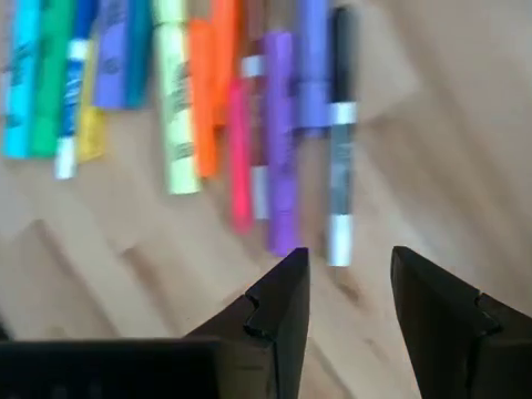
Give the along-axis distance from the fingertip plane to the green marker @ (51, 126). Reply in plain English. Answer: Roughly 13.4 centimetres ahead of the tips.
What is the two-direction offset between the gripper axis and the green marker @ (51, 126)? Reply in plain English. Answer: Just 18.3 centimetres to the left and 2.0 centimetres up.
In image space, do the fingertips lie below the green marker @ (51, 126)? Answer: Yes.
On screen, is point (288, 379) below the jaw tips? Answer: Yes.
